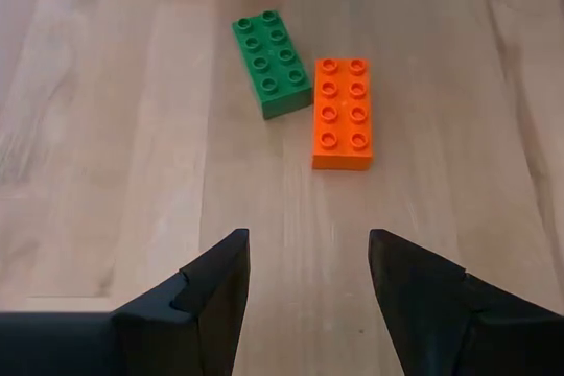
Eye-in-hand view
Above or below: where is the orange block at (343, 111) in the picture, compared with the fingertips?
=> Above
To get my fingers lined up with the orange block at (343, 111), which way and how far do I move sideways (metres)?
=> Right 0.026 m
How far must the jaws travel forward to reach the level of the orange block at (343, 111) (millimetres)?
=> 95 mm
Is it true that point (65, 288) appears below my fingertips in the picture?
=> Yes
